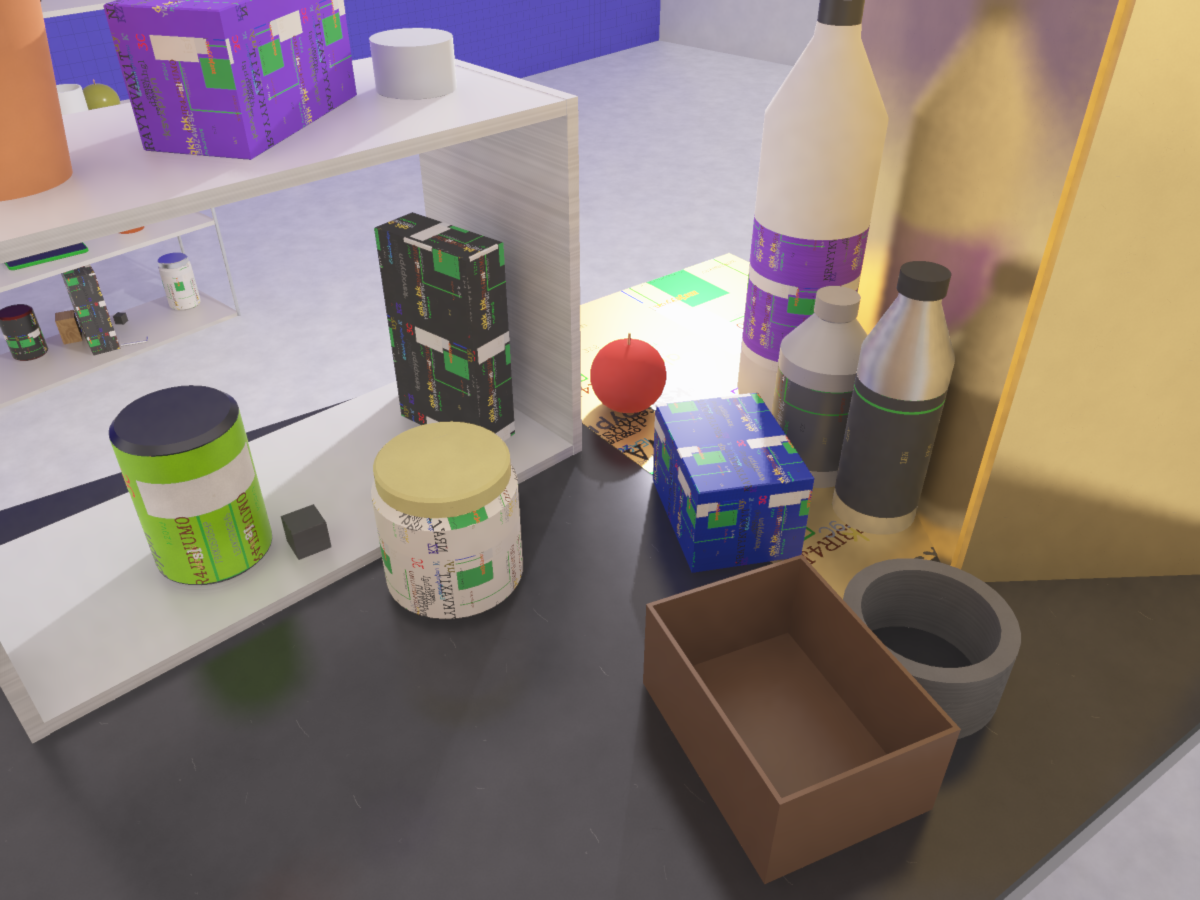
<question>what's the real distance the spot at (1154, 283) to the cap seen at (413, 63)
Answer in a sentence.</question>
<answer>I'd say 43.6 cm.</answer>
<question>camera to the bin seen at (793, 714) distance pls
Tell me briefly.</question>
<answer>Roughly 52.6 cm from the viewpoint.</answer>
<question>Along the viewing direction, how far away is the jar seen at (448, 519)? Tell me briefly.</question>
<answer>Depth: 54.1 cm.</answer>
<question>distance camera the cap seen at (413, 63)
Tell me briefly.</question>
<answer>Roughly 56.3 cm from the viewpoint.</answer>
<question>Is the spot at (755, 300) nearer than 200 cm to the camera or not?</question>
<answer>Yes</answer>
<question>In terms of distance to the camera, which is greater: the spot at (23, 694) or the spot at (631, 194)? Answer in a sentence.</question>
<answer>The spot at (631, 194), it's more distant.</answer>
<question>Please compute the straight-line distance between the jar seen at (448, 519) and the bin seen at (793, 714). Tell me briefly.</question>
<answer>22.5 cm or so.</answer>
